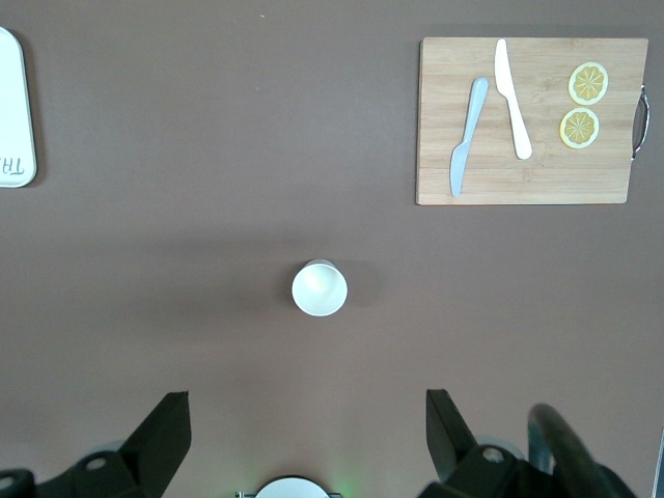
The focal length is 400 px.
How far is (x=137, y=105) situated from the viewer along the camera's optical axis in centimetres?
58.5

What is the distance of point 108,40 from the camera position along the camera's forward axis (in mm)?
568

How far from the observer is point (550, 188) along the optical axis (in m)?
0.623

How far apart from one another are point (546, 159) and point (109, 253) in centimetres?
69.3

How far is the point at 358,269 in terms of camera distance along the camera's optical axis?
0.641m

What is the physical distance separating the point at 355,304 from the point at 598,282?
404 mm

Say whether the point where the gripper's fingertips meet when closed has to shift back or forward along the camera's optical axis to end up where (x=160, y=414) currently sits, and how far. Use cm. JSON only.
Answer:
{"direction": "back", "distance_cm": 3.4}

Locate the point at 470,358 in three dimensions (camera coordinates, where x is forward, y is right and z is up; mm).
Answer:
(676, 230, -182)

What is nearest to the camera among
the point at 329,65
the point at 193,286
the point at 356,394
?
the point at 329,65

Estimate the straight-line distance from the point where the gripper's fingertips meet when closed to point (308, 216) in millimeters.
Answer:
474

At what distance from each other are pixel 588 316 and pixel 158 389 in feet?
2.404

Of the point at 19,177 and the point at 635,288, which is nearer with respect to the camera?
the point at 19,177

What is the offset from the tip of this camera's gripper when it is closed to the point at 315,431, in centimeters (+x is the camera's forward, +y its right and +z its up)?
(52.8, -2.1, -25.2)

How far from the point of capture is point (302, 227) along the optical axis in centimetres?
62.6

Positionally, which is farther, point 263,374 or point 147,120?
point 263,374

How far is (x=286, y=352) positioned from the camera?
66.3cm

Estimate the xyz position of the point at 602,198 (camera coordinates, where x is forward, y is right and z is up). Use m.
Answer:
(0.630, 0.424, 0.082)

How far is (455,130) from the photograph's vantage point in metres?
0.601

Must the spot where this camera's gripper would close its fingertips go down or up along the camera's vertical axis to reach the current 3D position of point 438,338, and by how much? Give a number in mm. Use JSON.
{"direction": "down", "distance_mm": 87}

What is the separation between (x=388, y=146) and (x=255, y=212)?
226 millimetres

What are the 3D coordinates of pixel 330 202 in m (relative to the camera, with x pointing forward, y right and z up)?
(0.621, -0.006, 0.074)

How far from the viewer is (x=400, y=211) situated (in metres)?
0.627

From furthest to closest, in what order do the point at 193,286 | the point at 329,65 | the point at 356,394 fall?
the point at 356,394 → the point at 193,286 → the point at 329,65

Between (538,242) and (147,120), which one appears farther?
(538,242)

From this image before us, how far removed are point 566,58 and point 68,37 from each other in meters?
0.722

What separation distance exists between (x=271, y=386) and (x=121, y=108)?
0.491m

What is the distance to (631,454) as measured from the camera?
72.3 centimetres
